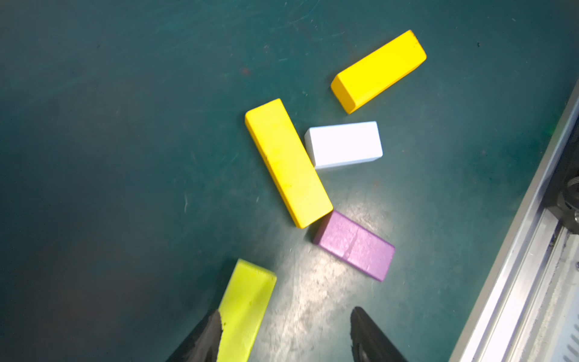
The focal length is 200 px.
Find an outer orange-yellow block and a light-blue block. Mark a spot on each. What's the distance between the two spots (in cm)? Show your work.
Outer orange-yellow block: pixel (379, 70), depth ≈ 17.0 cm
Light-blue block: pixel (343, 144), depth ≈ 16.0 cm
Gap in the image plane ≈ 6.9 cm
Depth gap = 17.0 - 16.0 = 1.0 cm
Straight-line distance = √(gap in the image plane² + depth gap²) = √(6.9² + 1.0²) = 7.0 cm
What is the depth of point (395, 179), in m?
0.181
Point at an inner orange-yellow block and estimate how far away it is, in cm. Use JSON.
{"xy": [287, 163], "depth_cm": 15.0}
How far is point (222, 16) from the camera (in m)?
0.162
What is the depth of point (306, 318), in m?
0.155
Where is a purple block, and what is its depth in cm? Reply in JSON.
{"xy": [355, 245], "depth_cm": 15.3}
